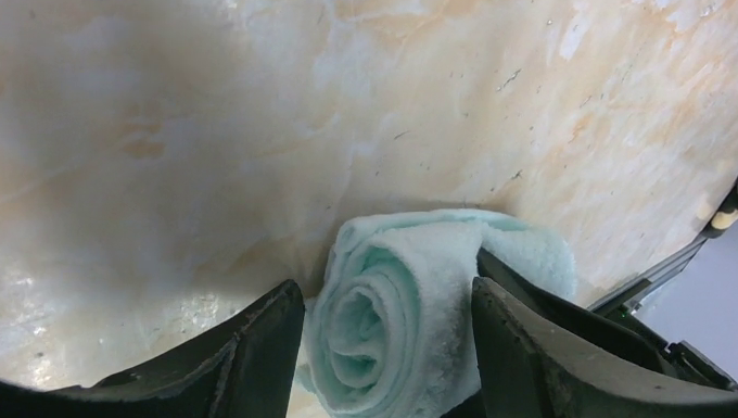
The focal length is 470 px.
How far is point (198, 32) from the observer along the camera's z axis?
0.293 ft

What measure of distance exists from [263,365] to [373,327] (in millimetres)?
48

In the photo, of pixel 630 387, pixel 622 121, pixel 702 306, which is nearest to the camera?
pixel 630 387

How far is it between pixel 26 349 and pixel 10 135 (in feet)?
0.17

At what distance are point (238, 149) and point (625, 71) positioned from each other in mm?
178

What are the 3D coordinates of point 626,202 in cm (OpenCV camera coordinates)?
(18.3, -0.5, 32.6)

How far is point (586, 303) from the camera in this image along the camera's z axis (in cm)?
44.2

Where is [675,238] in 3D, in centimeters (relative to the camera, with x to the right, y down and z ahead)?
(35.7, 3.4, 53.0)

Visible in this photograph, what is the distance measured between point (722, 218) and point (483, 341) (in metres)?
0.65

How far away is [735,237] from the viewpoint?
66.6 centimetres

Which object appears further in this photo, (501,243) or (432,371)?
(501,243)

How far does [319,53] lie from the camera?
10.8 cm

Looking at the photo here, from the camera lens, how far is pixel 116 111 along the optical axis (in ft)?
0.29

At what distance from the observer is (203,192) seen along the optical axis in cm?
11.0

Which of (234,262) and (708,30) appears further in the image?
(708,30)

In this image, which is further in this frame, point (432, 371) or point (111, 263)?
point (432, 371)

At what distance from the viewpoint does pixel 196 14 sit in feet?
0.29

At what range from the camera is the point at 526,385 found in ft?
0.29

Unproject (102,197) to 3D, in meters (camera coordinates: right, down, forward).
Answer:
(-0.054, -0.002, 0.096)

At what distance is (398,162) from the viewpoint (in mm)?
147

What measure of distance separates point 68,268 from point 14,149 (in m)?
0.03

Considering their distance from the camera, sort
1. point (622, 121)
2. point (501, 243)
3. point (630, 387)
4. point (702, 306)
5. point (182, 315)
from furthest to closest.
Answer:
point (702, 306)
point (622, 121)
point (501, 243)
point (182, 315)
point (630, 387)

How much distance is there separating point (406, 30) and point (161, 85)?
2.37 inches
